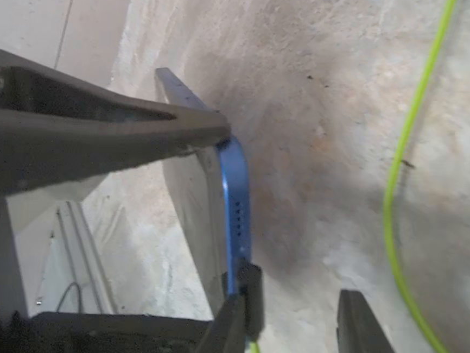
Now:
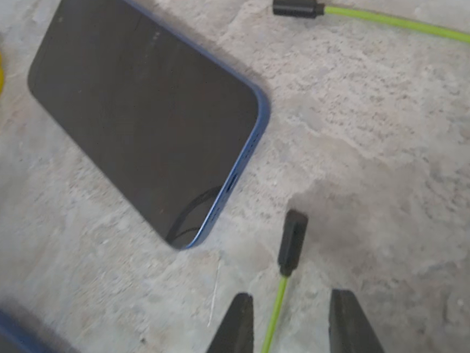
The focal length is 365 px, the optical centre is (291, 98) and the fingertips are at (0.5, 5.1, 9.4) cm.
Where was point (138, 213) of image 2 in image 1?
out of view
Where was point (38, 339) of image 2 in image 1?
[220, 106]
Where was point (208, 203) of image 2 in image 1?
out of view
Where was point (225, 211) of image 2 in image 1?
out of view
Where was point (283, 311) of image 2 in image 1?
out of view
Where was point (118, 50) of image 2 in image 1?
out of view
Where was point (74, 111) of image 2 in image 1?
out of view
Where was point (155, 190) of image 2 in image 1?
out of view
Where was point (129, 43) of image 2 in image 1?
out of view
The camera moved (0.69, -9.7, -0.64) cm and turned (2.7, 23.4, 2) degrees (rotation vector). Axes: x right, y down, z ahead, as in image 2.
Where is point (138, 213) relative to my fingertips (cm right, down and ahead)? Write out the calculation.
In image 1: out of view, so can't triangulate
Depth ≈ 15.9 cm
Right of the camera ≈ -6.6 cm
Down from the camera ≈ 4.6 cm
From the fingertips = (right, down, depth) - fingertips = (-6.6, 4.6, 15.9) - (0.5, 5.1, 9.4) = (-7.1, -0.5, 6.5) cm
Between the fingers? no
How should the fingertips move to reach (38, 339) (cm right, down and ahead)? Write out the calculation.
In image 1: (220, 106)
Lens distortion: small, but non-square pixels can throw off triangulation
Depth ≈ 18.4 cm
Right of the camera ≈ -12.7 cm
Down from the camera ≈ 11.3 cm
From the fingertips = (right, down, depth) - fingertips = (-12.7, 11.3, 18.4) - (0.5, 5.1, 9.4) = (-13.2, 6.2, 9.0) cm
Between the fingers? no
